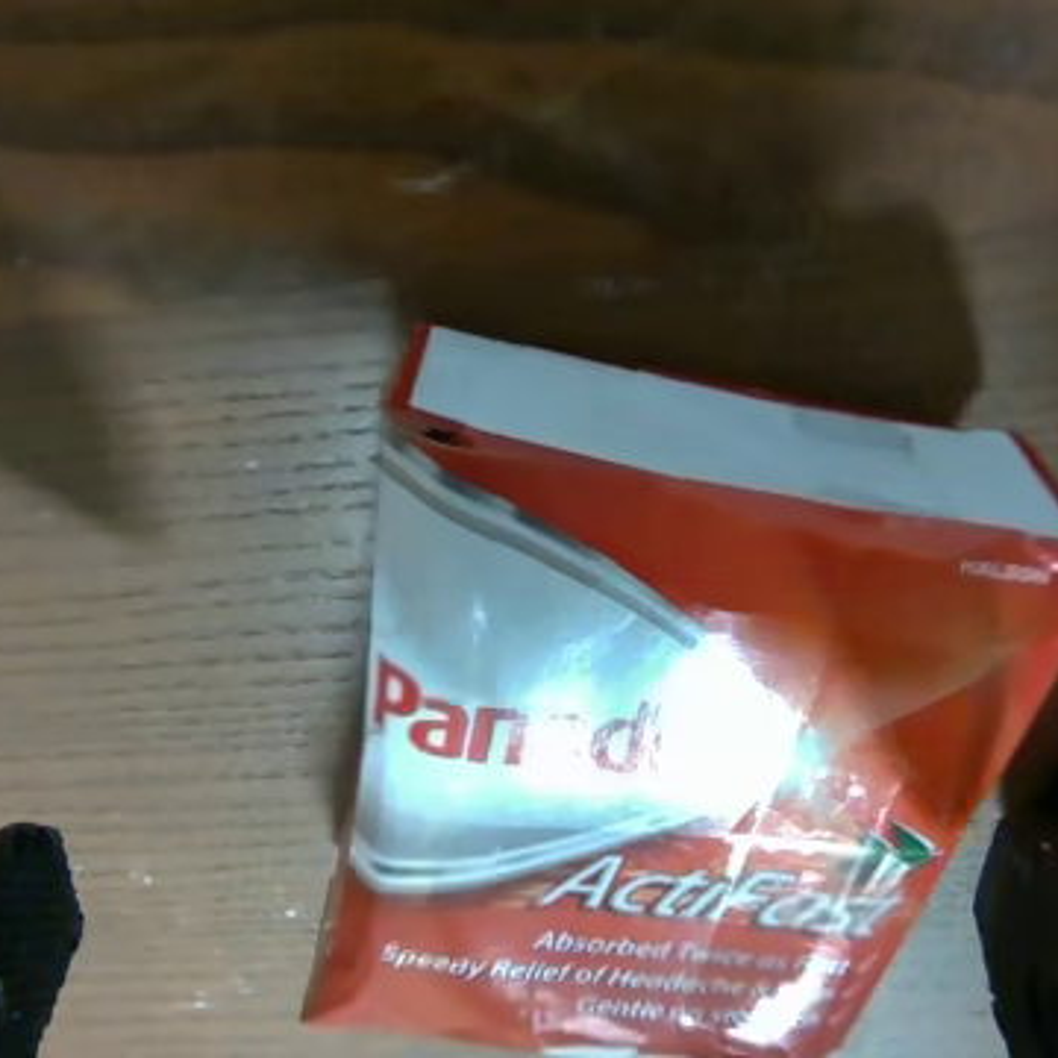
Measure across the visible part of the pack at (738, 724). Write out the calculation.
Real size ≈ 6.5 cm
Endpoints: (368, 675), (1006, 760)
Size in pixels = √((1006 − 368)² + (760 − 675)²) = 644 px
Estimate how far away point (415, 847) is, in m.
0.099
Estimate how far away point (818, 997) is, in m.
0.113
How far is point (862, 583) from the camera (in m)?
0.089
